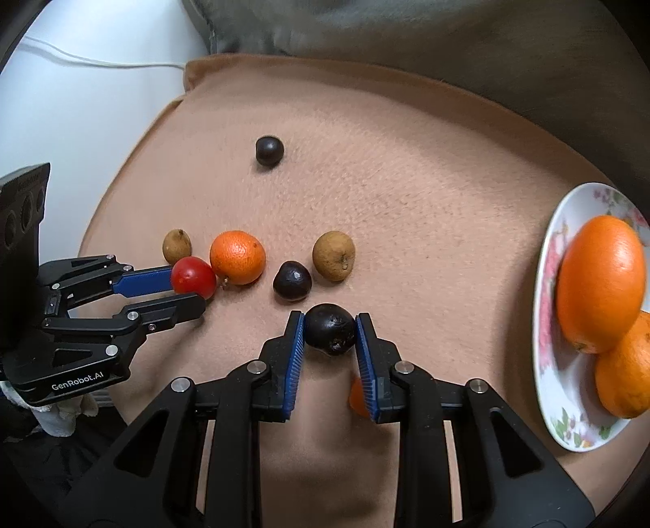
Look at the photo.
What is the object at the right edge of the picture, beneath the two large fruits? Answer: It is a white plate with a floral pattern.
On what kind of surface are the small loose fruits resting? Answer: A tan, leather-like surface
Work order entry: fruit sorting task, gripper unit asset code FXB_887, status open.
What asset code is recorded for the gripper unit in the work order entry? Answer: FXB_887
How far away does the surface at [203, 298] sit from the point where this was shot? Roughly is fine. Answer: I'd say 0.15 m.
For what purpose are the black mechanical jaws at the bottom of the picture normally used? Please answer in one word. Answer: Gripping
